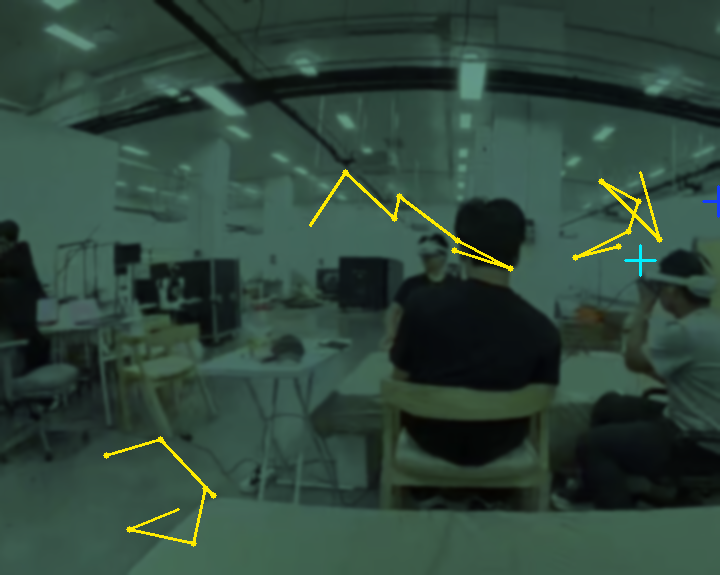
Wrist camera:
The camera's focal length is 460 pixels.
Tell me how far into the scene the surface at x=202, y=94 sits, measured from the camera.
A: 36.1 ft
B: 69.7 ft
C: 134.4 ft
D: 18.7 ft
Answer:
D
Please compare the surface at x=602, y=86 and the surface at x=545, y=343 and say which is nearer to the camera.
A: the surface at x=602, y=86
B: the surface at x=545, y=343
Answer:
B
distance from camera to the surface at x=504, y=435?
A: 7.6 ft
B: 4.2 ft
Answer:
B
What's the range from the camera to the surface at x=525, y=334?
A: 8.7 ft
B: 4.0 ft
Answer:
B
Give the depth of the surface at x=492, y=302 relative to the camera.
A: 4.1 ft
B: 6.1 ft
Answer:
A
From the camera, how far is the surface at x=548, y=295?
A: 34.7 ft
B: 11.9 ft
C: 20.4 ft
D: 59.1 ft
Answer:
C
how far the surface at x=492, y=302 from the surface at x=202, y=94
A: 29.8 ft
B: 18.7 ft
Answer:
B
